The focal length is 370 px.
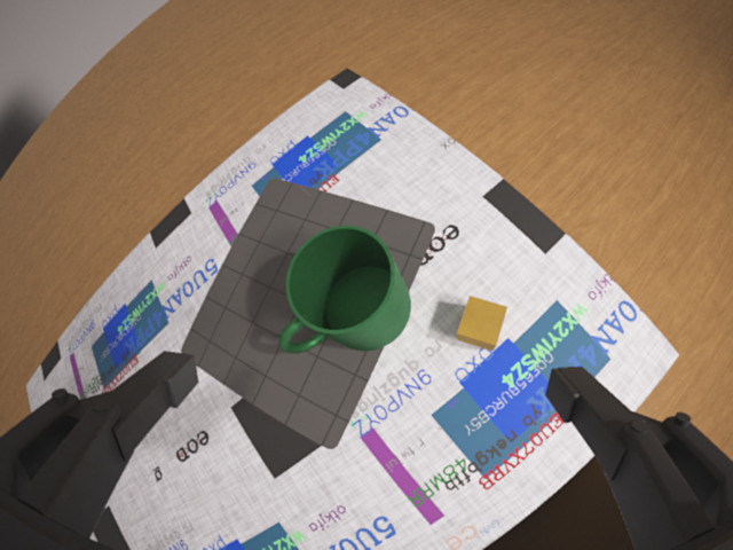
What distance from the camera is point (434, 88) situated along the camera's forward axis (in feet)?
4.718

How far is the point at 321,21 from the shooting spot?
185.0cm

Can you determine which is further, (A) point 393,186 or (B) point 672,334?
(B) point 672,334

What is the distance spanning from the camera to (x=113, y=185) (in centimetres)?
183.5

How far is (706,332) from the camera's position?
85.5 cm

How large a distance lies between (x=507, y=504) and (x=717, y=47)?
102.34 inches

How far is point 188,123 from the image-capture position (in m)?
1.809

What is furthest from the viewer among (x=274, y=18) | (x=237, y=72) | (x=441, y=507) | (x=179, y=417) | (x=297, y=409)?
(x=274, y=18)

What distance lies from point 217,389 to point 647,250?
1295 mm

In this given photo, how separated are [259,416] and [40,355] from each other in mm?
2222

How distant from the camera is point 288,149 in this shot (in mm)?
480

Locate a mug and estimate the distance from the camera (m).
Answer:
(346, 291), 0.383 m

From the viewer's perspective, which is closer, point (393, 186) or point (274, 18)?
point (393, 186)

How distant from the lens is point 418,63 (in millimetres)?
1517

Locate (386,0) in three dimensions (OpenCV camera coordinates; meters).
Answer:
(0.119, -1.629, 1.786)

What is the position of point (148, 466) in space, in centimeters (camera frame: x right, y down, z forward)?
(-28.0, 24.6, 37.5)

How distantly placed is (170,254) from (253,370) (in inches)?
8.77

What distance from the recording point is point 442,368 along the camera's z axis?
1.108ft

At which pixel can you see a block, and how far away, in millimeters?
(481, 323), 308 millimeters
